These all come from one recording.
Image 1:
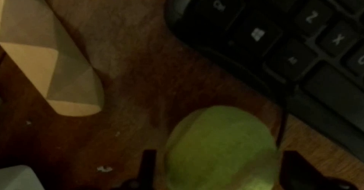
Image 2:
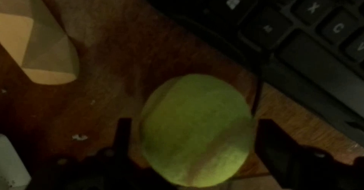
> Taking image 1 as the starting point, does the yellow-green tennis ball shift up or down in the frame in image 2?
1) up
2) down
1)
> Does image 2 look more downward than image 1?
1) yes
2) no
1)
